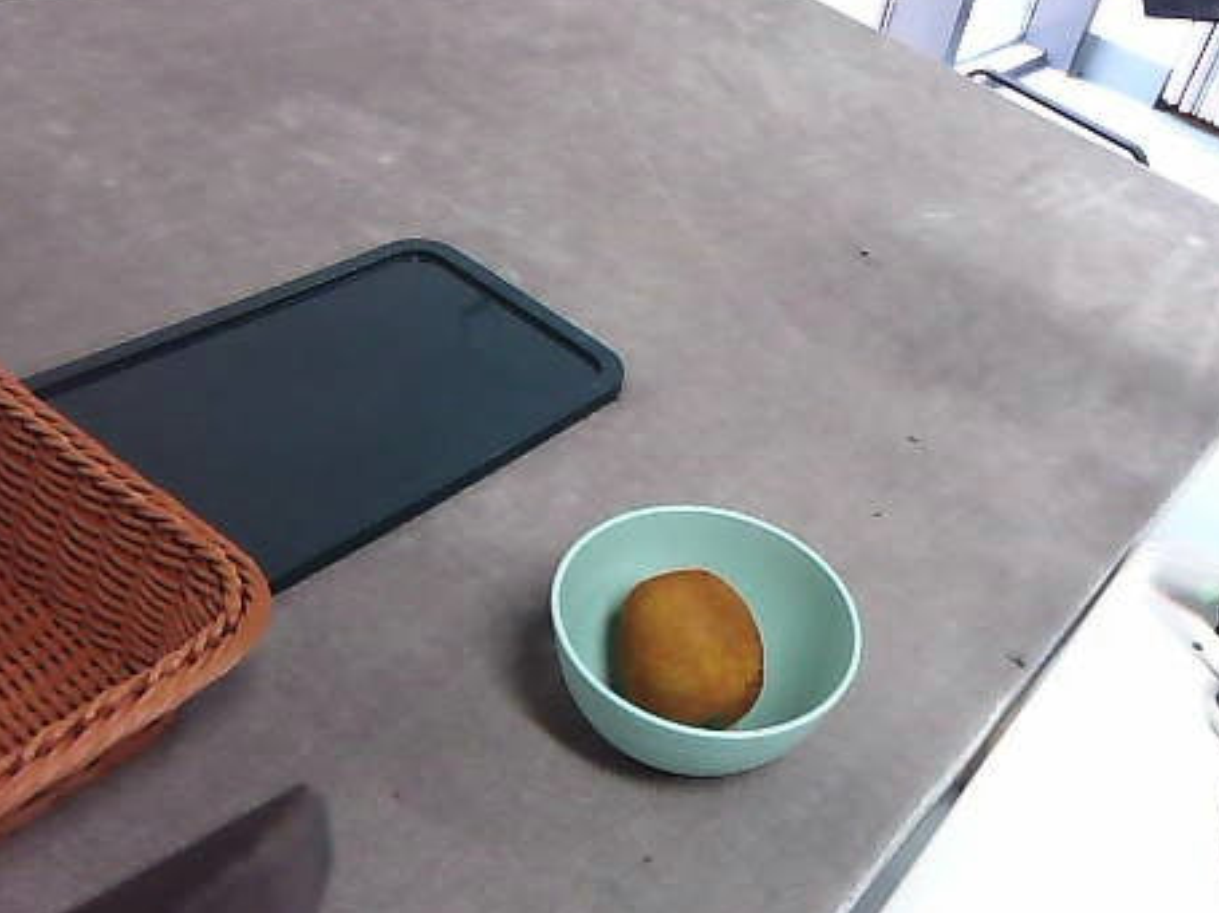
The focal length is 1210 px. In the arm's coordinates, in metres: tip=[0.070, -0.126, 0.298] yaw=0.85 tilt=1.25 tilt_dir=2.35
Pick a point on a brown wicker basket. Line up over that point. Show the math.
Brown wicker basket: at (44, 601)
Where the gripper would land: below the image
Gap right in the image ≈ -0.224 m
Gap up in the image ≈ 0.255 m
Image right, in the arm's axes = (cos(yaw), sin(yaw)) = (cos(0.85), sin(0.85)) = (0.660, 0.751)
Image up, in the arm's axes = (-sin(yaw), cos(yaw)) = (-0.751, 0.660)
Move = gap right × image right + gap up × image up = -0.224 × (0.660, 0.751) + 0.255 × (-0.751, 0.660) = (-0.339, 0.000) m
Target = tip + move = (0.070, -0.126) + (-0.339, 0.000) = (-0.269, -0.126) m
Length of the move = √((-0.339)² + 0.000²) = 0.339 m
Lined up to begin with (within 0.02 m)? 0.339 ≥ 0.02, so no
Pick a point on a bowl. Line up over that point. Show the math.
Bowl: at (813, 606)
Where the gripper would land: below the image
Gap right in the image ≈ 0.061 m
Gap up in the image ≈ 0.287 m
Image right, in the arm's axes = (cos(yaw), sin(yaw)) = (cos(0.85), sin(0.85)) = (0.660, 0.751)
Image up, in the arm's axes = (-sin(yaw), cos(yaw)) = (-0.751, 0.660)
Move = gap right × image right + gap up × image up = 0.061 × (0.660, 0.751) + 0.287 × (-0.751, 0.660) = (-0.175, 0.235) m
Target = tip + move = (0.070, -0.126) + (-0.175, 0.235) = (-0.105, 0.109) m
Length of the move = √((-0.175)² + 0.235²) = 0.293 m
Lined up to begin with (within 0.02 m)? 0.293 ≥ 0.02, so no
